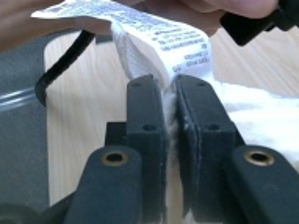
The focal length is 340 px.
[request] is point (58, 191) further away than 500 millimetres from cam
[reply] nope
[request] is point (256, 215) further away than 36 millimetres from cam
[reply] yep
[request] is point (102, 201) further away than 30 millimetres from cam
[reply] yep
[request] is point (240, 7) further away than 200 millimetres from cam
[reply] nope
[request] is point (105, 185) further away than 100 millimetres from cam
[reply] nope
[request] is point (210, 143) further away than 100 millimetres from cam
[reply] nope
